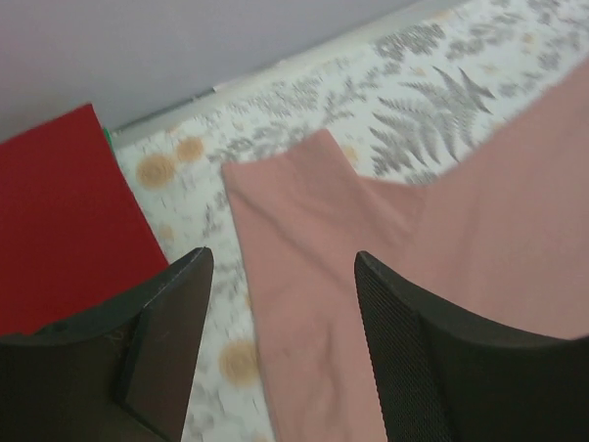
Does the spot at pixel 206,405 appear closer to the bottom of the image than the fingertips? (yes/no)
Yes.

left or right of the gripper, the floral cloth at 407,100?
right

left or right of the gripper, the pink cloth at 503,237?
right

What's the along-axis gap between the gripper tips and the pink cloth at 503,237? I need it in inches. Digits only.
4.9

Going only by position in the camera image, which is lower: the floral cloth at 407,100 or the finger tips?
The finger tips.

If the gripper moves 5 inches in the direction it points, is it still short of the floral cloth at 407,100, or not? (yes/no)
Yes.

